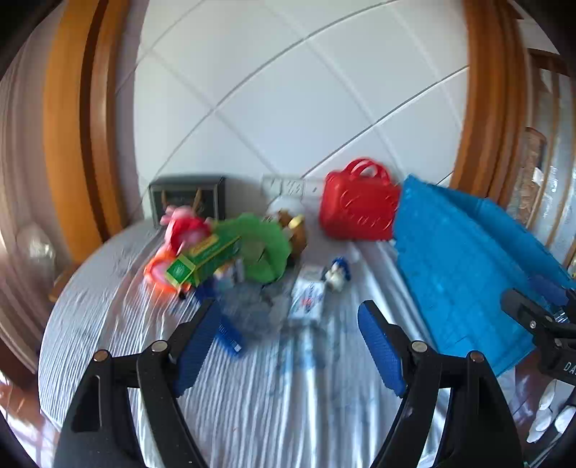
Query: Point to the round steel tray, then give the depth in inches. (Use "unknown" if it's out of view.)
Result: unknown
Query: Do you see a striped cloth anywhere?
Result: Nope.
